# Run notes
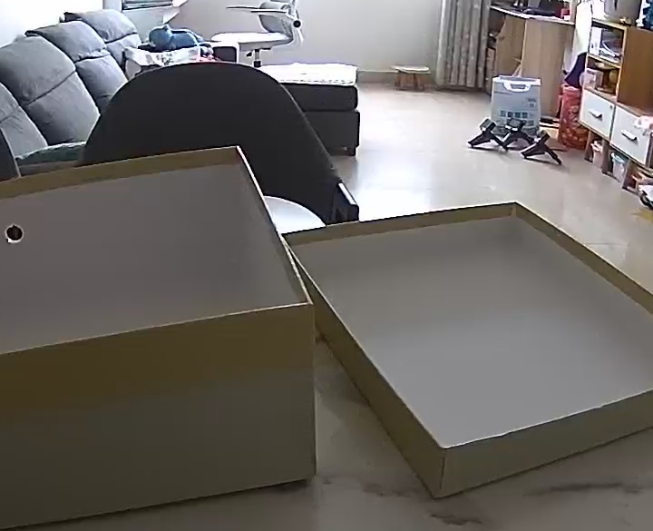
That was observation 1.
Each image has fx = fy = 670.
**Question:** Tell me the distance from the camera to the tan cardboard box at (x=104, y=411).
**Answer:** 0.32 m.

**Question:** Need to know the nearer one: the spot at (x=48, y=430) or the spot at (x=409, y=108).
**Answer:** The spot at (x=48, y=430).

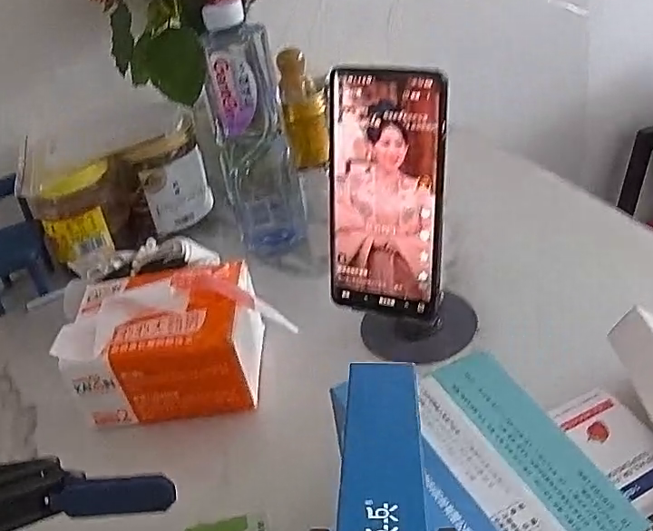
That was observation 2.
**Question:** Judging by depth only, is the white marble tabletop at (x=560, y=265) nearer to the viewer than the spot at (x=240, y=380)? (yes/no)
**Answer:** No.

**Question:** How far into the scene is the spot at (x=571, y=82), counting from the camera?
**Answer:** 0.90 m.

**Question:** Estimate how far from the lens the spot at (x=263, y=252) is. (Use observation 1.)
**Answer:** 0.47 m.

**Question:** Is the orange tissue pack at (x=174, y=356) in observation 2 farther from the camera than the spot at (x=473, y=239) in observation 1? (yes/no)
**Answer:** No.

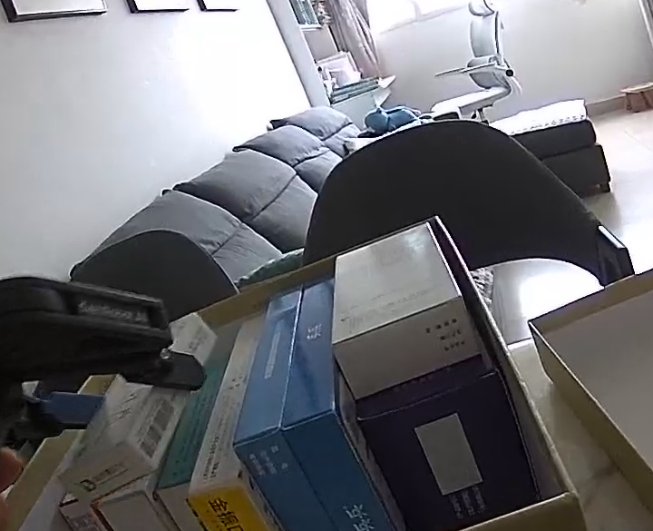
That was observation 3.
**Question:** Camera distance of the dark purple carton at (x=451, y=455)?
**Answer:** 0.30 m.

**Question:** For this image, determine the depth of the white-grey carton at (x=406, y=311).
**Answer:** 0.31 m.

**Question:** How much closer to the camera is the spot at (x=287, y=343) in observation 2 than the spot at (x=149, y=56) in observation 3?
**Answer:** 1.67 m.

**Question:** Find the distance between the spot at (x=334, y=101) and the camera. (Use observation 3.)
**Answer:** 3.86 m.

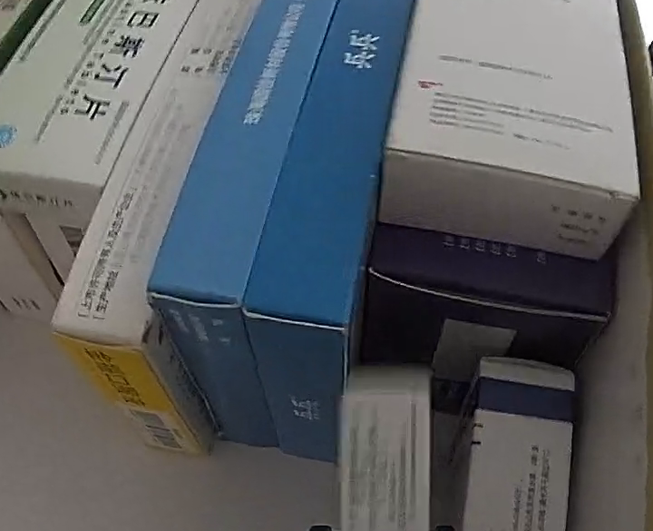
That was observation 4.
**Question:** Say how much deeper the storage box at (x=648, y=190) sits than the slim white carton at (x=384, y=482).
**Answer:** 0.04 m.

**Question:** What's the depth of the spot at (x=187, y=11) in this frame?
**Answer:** 0.22 m.

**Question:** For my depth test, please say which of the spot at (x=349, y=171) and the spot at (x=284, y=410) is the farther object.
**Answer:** The spot at (x=284, y=410).

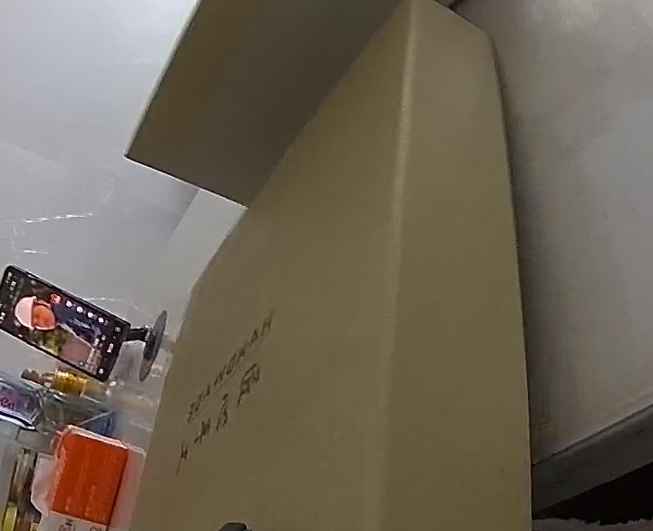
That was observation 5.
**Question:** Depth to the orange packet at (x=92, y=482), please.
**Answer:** 0.68 m.

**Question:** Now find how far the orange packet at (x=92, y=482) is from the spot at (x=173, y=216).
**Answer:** 0.73 m.

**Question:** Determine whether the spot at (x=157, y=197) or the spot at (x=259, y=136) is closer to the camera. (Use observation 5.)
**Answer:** The spot at (x=259, y=136).

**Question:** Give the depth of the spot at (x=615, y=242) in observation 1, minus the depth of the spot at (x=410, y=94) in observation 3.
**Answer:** -1.99 m.

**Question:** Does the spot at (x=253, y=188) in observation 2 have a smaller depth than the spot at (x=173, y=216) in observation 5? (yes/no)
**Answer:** Yes.

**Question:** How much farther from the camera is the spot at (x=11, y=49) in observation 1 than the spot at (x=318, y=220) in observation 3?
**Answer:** 0.89 m.

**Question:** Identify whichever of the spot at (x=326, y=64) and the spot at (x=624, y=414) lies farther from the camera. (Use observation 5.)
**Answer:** The spot at (x=326, y=64).

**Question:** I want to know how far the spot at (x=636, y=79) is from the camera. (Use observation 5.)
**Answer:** 0.19 m.

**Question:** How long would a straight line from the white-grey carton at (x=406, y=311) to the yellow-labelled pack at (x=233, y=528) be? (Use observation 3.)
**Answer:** 0.12 m.

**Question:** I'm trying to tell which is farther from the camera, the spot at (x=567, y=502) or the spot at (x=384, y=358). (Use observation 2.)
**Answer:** The spot at (x=384, y=358).

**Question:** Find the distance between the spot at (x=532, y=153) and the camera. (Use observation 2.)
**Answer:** 0.93 m.

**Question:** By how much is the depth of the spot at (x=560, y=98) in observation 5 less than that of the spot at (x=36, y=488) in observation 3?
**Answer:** 0.10 m.

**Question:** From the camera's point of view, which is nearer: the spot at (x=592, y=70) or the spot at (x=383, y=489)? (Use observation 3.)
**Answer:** The spot at (x=383, y=489).

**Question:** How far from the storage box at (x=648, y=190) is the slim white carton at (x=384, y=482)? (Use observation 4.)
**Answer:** 0.10 m.

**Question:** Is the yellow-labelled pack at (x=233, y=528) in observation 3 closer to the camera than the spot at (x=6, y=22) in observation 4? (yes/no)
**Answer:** No.

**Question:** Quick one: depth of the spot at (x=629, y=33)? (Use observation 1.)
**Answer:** 2.90 m.

